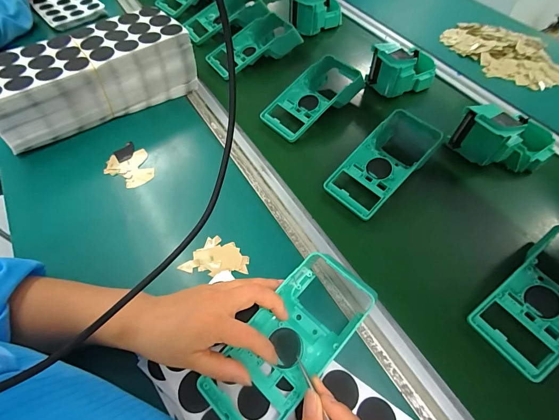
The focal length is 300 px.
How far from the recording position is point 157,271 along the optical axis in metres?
0.23

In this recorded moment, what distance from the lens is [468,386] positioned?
0.33m

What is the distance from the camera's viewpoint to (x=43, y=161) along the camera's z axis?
0.46 m

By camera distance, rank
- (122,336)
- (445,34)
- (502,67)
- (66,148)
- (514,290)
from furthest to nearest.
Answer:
(445,34), (502,67), (66,148), (514,290), (122,336)

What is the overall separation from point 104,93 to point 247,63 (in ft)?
0.85

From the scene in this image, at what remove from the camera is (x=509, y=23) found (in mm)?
689

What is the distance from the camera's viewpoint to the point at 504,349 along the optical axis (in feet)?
1.03

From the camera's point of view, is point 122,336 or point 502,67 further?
point 502,67

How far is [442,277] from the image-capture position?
373 millimetres

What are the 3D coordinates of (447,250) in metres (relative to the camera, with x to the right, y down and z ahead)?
(0.219, 0.053, 0.388)

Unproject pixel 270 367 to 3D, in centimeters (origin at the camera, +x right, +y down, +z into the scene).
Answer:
(-0.8, 15.2, 28.8)

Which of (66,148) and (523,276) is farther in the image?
(66,148)

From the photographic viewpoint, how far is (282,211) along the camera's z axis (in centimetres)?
40.6

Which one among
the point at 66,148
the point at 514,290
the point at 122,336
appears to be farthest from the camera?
the point at 66,148

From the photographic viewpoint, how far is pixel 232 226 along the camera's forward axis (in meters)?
0.40

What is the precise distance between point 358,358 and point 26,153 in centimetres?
54.2

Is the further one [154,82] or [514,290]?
[154,82]

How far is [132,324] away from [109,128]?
361mm

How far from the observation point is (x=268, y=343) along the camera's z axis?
0.900 ft

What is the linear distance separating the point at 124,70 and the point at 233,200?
0.871 feet

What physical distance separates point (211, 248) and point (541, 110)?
0.63 m

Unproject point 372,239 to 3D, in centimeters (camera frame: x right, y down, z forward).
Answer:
(12.6, 3.9, 40.2)

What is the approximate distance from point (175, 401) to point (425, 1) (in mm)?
1047
